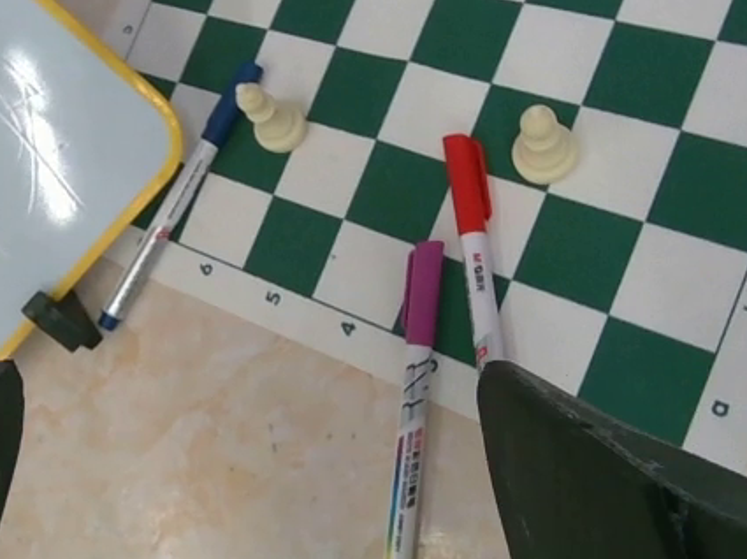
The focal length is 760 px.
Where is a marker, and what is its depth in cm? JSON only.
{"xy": [206, 159], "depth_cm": 35.1}
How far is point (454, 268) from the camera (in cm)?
30.4
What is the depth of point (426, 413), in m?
0.29
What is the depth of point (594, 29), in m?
0.30
